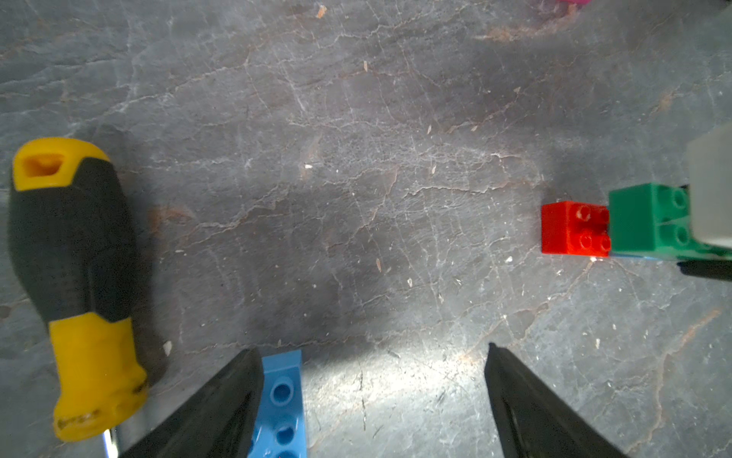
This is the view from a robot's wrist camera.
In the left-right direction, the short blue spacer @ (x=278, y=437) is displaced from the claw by 4 centimetres left.
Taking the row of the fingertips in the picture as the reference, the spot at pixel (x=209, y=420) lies below it.
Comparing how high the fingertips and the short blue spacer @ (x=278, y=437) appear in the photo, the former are higher.
